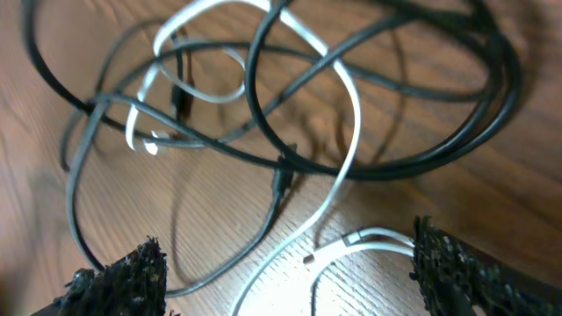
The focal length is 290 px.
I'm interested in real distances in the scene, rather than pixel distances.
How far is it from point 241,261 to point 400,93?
134 millimetres

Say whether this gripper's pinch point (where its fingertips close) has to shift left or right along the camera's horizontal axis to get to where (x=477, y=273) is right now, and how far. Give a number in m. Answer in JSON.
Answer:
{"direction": "right", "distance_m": 0.049}

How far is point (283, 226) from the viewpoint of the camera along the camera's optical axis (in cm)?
16.7

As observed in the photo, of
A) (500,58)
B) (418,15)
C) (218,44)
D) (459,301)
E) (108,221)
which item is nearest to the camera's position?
(459,301)

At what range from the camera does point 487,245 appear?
0.389 ft

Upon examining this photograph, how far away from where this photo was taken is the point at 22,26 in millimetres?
463

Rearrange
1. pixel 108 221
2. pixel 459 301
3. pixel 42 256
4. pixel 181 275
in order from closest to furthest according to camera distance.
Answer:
pixel 459 301, pixel 181 275, pixel 108 221, pixel 42 256

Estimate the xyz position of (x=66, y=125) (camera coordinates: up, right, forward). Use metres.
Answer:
(0.035, -0.247, 0.329)

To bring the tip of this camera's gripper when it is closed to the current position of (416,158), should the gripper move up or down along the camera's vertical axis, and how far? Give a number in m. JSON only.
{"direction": "up", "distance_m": 0.034}

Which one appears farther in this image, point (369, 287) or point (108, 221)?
point (108, 221)

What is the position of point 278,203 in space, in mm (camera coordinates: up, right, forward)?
(-28, 0, 168)

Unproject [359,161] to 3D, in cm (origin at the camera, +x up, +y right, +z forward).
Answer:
(-0.3, 4.3, 15.1)

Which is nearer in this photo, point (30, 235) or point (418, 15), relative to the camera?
point (418, 15)

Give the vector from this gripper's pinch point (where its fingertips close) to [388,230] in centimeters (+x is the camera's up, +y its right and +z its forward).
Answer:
(-0.1, 5.4, 4.4)

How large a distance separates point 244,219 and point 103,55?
0.263 meters

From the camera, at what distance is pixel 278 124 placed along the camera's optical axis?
181mm

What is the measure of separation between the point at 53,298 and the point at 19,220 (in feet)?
0.437

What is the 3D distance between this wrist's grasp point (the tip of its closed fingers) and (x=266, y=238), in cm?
7.9

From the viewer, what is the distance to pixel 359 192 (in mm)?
149

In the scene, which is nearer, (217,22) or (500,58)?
(500,58)

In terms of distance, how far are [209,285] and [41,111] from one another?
0.353m

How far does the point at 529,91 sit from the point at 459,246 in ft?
0.285

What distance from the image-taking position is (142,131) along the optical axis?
25.2 centimetres

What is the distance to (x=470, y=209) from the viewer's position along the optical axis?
0.406 feet

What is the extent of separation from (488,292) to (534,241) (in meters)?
0.073

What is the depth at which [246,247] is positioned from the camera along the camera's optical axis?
6.91 inches

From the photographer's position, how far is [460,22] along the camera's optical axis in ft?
0.451
